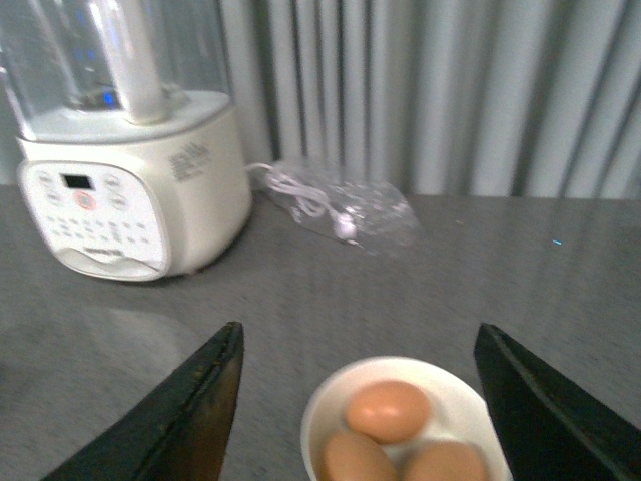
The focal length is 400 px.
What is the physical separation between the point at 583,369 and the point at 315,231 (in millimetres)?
327

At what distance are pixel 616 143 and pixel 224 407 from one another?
65.2 cm

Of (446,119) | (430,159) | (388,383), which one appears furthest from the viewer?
(430,159)

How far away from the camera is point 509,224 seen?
0.535 metres

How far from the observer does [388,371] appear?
27.9cm

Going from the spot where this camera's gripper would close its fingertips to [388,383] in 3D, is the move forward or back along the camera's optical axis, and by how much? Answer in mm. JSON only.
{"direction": "forward", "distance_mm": 168}

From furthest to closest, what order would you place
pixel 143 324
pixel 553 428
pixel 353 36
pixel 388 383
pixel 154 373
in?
pixel 353 36, pixel 143 324, pixel 154 373, pixel 388 383, pixel 553 428

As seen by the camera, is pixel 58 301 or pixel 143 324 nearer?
pixel 143 324

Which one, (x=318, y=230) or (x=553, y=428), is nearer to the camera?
(x=553, y=428)

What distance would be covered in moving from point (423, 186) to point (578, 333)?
32.8 cm

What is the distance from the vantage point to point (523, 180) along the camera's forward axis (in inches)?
24.33

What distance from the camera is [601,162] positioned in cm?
55.7

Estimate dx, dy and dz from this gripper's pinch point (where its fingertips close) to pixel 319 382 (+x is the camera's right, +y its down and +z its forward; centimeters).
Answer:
(-0.9, 9.0, 22.6)

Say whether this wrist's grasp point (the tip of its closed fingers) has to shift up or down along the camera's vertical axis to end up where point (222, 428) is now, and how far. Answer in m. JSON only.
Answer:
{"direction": "down", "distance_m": 0.017}

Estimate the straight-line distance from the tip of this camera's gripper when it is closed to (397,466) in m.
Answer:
0.187

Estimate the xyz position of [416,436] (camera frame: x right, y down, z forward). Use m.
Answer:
(0.062, 0.124, 0.258)

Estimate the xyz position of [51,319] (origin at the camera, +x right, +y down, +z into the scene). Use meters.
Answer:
(-0.276, 0.076, 0.404)

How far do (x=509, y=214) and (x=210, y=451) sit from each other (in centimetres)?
56.5

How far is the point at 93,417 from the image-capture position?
12.07 inches

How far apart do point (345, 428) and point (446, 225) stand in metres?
0.346

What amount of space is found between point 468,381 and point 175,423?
30.4 cm

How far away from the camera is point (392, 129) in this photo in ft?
1.921

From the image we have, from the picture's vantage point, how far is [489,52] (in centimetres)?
52.9

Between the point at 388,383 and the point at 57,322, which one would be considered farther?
the point at 57,322

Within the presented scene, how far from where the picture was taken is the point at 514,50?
0.506 metres

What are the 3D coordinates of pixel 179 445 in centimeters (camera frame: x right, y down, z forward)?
(-2.3, 3.3, 6.5)

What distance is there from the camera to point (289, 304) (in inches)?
16.22
